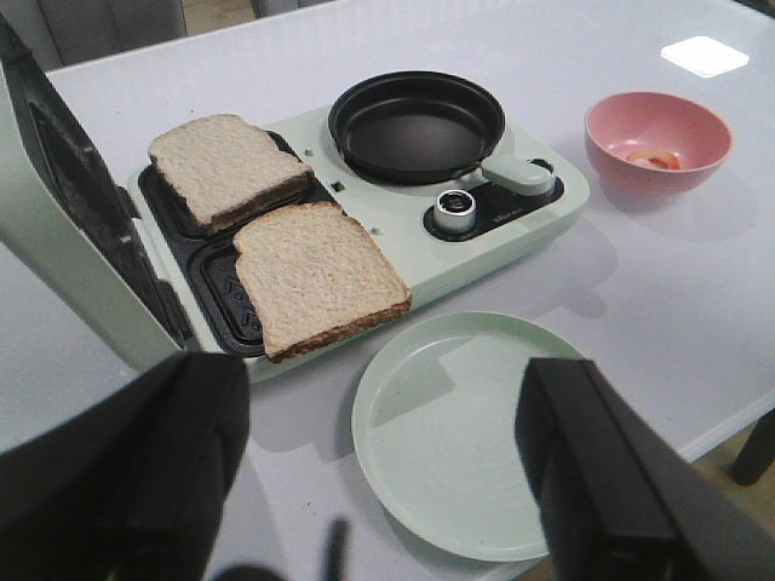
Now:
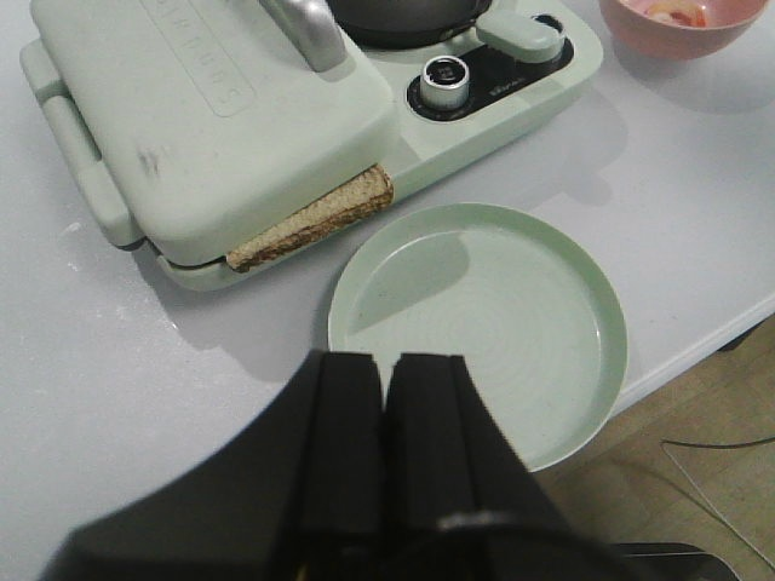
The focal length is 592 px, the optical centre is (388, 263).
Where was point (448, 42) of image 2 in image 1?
[458, 180]
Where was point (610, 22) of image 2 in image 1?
[597, 165]
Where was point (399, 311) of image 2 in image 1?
[416, 408]
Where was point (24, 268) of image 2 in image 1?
[83, 366]
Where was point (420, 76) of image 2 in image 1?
[434, 206]
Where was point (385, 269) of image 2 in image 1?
[404, 369]
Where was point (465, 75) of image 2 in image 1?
[472, 205]
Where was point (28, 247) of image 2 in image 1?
[87, 348]
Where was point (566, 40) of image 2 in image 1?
[556, 178]
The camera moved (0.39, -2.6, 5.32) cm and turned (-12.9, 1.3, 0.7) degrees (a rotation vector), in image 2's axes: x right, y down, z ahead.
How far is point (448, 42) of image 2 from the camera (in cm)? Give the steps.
Same point in image 1: (458, 180)
Lens distortion: small
Corrected for the turn = (458, 180) rotated by (12.9, -1.3, -0.7) degrees = (446, 37)
Shift in y = 37 - 42 = -5 px, too small to triangulate
Depth: about 43.8 cm
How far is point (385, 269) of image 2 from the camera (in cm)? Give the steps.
Same point in image 1: (404, 369)
Lens distortion: small
Corrected for the turn = (404, 369) rotated by (12.9, -1.3, -0.7) degrees = (391, 234)
Shift in y = 234 - 269 = -35 px
Pixels from centre = 234 - 263 = -29 px
Depth = (focal length * move down - pixels from centre * move ahead) / shift = (592 * (-2.6) - (-29) * 5.32) / (-35) = (-1539.2 - (-154.28)) / (-35) = -1384.92 / (-35) = 39.6 cm
